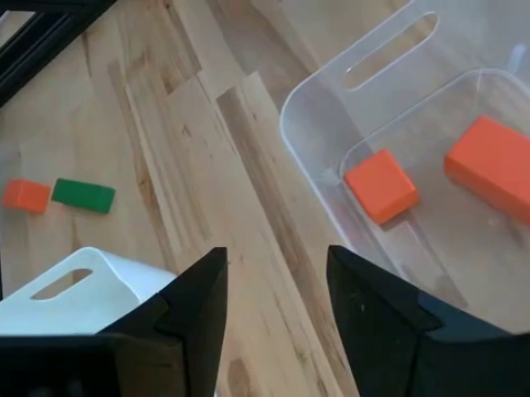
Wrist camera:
- L/R of the smooth crimson block at (25, 196) w.r.t. gripper: left
- claw tip to the orange block at (381, 186) distance: 4.6 in
- remaining end effector advance to the green block at (82, 194): 9.3 in
- the green block at (82, 194) left or right of hand: left
